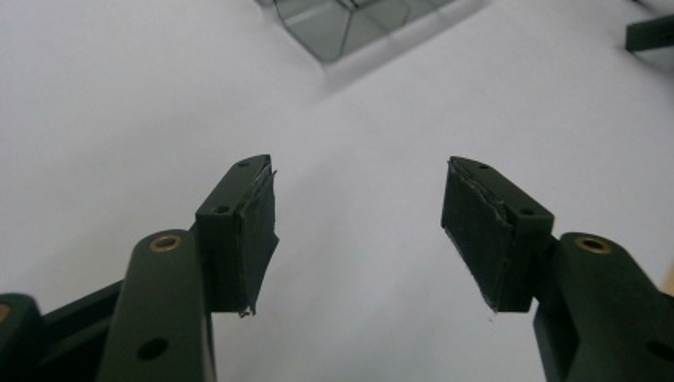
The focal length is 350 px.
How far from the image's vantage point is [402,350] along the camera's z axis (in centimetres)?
15.1

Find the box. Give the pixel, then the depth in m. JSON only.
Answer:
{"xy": [350, 27], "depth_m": 0.240}

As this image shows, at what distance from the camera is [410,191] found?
0.626 feet

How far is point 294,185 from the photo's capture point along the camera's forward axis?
0.177 m

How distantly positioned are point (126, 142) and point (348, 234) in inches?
4.67

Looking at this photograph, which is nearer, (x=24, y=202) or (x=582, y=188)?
(x=24, y=202)

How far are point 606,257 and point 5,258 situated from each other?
0.649 feet

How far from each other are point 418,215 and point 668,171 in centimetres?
20.4

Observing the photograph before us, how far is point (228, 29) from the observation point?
218 mm

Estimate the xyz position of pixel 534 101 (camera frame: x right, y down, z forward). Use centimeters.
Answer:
(14.4, -6.6, 24.9)

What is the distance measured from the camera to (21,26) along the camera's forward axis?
0.614 ft

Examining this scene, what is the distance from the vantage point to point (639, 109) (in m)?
0.272

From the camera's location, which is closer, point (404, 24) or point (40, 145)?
point (40, 145)

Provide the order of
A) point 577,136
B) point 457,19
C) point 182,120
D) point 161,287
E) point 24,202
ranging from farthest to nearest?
point 457,19 > point 577,136 > point 182,120 > point 24,202 > point 161,287

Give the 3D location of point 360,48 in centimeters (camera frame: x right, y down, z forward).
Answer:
(1.5, -9.7, 23.4)

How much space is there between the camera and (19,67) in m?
0.175

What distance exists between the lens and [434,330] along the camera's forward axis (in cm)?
15.8

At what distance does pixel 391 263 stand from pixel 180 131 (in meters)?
0.127
